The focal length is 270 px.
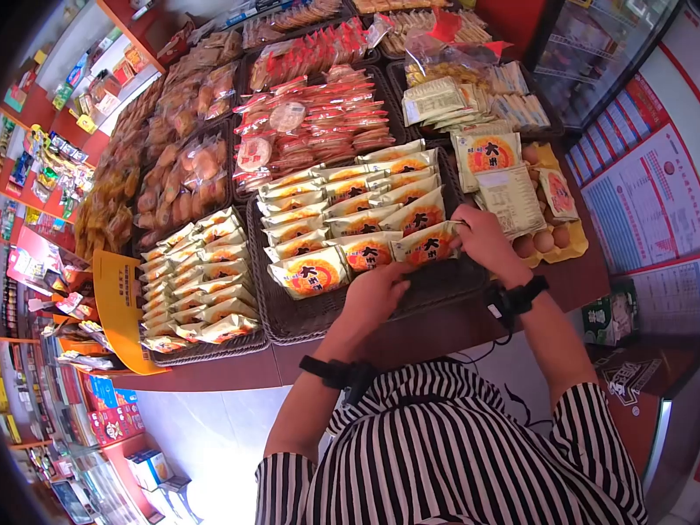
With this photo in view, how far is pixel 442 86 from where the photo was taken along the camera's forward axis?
0.442 metres

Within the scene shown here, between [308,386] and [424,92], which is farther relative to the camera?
[424,92]

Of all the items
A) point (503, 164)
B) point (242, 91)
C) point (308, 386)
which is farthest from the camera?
point (242, 91)

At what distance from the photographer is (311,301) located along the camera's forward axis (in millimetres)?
501

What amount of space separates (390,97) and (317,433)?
635 mm

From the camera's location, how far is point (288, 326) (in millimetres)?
459

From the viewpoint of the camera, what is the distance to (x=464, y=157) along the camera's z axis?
41.8 cm

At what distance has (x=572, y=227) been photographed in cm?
42.0

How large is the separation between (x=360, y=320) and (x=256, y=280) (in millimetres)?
219

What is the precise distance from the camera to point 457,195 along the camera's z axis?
430 millimetres

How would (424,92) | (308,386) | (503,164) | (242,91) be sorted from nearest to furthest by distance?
(308,386), (503,164), (424,92), (242,91)

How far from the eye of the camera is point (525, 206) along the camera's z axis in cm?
38.3

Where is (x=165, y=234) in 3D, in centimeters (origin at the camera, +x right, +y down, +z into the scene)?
(-49.5, -7.7, 59.0)

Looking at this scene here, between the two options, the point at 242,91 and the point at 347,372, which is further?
the point at 242,91

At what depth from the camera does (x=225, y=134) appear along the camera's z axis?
1.903 ft

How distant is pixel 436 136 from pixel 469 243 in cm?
26.2

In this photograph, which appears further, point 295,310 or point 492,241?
point 295,310

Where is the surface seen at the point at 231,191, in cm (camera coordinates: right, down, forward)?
(-26.3, -15.6, 53.9)

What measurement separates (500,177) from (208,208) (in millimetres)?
622

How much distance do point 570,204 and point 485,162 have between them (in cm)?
23.0

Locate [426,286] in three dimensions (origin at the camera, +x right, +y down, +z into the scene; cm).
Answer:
(13.5, 4.2, 45.8)

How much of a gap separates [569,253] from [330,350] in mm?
512

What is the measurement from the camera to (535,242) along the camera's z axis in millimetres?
439
